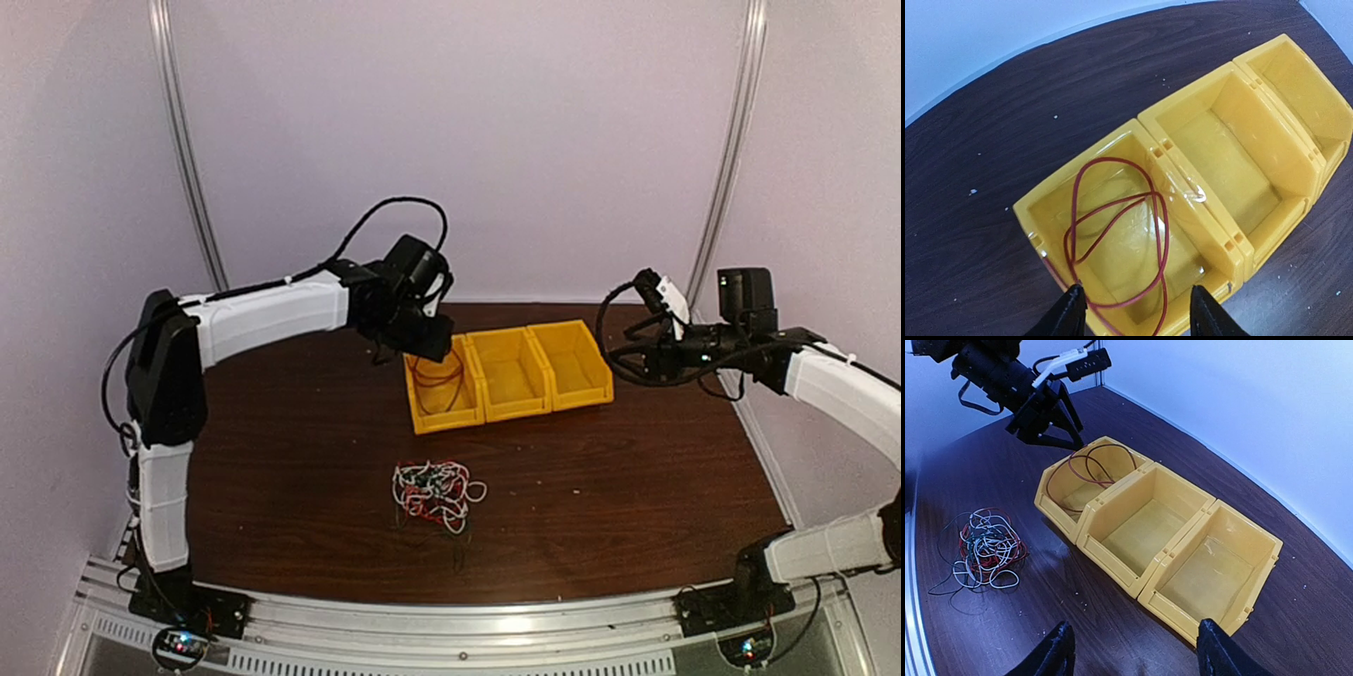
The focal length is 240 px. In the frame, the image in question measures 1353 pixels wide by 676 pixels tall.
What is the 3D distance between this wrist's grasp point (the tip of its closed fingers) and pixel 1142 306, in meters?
0.146

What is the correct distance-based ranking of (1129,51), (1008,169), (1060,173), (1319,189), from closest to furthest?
1. (1060,173)
2. (1319,189)
3. (1008,169)
4. (1129,51)

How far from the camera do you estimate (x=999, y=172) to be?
249mm

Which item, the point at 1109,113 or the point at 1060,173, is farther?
the point at 1109,113

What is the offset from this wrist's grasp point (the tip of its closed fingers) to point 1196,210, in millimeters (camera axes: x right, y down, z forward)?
(44, -28, 73)

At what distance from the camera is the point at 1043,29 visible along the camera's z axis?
11.90 inches

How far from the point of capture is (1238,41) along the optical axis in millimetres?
312

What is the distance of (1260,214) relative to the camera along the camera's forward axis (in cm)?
24.1

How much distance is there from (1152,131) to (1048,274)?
7.05 inches

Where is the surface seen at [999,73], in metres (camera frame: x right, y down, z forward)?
(-0.200, -0.150, 0.286)

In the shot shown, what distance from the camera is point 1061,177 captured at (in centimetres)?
16.9

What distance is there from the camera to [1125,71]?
0.287m

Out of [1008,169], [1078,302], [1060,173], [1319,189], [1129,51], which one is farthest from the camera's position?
[1129,51]

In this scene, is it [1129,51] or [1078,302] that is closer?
[1078,302]

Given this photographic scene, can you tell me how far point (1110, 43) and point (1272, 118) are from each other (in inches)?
9.42

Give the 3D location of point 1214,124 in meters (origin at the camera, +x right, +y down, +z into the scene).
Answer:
(0.096, -0.061, 0.267)

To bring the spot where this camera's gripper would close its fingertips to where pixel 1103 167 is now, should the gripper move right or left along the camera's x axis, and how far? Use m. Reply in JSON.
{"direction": "left", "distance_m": 0.028}

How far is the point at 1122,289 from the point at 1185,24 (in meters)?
0.379

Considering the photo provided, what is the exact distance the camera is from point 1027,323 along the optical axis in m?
0.207

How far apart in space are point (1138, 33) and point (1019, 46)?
0.188 meters

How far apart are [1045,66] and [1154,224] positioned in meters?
0.255

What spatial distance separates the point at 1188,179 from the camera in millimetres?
171

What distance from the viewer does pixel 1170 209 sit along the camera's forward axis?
0.221m

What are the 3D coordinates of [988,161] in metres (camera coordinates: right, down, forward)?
(-0.180, -0.017, 0.253)

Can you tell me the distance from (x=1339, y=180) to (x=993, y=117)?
19.51 inches

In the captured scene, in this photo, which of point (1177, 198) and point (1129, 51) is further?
point (1129, 51)

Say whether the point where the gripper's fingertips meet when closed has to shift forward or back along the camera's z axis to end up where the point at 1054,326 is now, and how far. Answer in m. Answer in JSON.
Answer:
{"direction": "back", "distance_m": 0.032}
